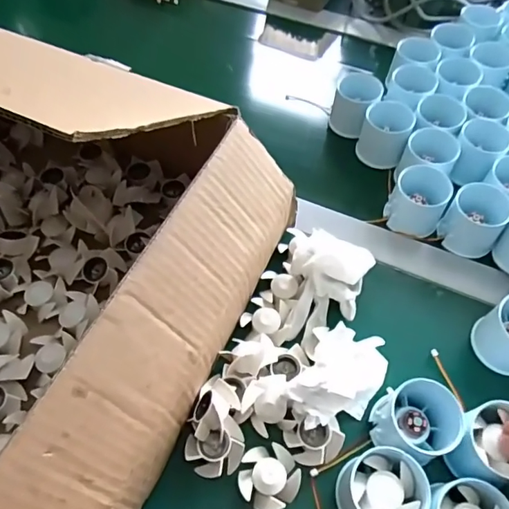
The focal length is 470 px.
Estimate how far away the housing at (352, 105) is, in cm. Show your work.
Edges: (370, 74), (335, 133)
Physical span ≈ 7.9 cm
Span in the image = √((370 - 335)² + (133 - 74)²) = 69 px
Distance = focal length · physical span / span in the image = 470 · 7.9 / 69 = 53.8 cm
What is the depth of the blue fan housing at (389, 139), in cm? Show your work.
Edges: (396, 100), (373, 168)
Physical span ≈ 7.9 cm
Span in the image = √((396 - 373)² + (168 - 100)²) = 72 px
Distance = focal length · physical span / span in the image = 470 · 7.9 / 72 = 51.6 cm
